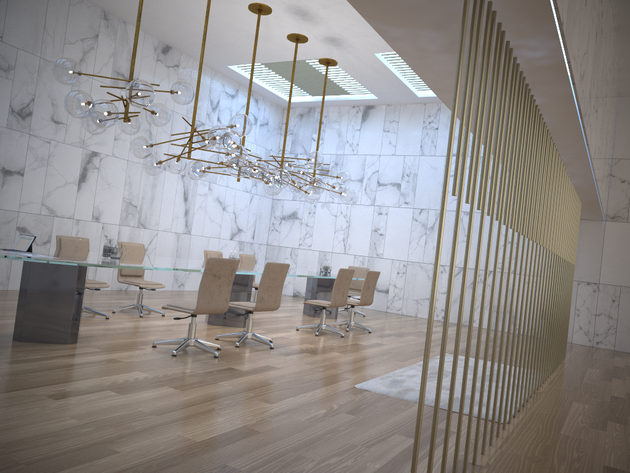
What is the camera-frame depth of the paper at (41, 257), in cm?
470.9
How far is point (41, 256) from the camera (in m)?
4.708
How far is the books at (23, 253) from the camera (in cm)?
481.0
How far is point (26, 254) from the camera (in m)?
4.746
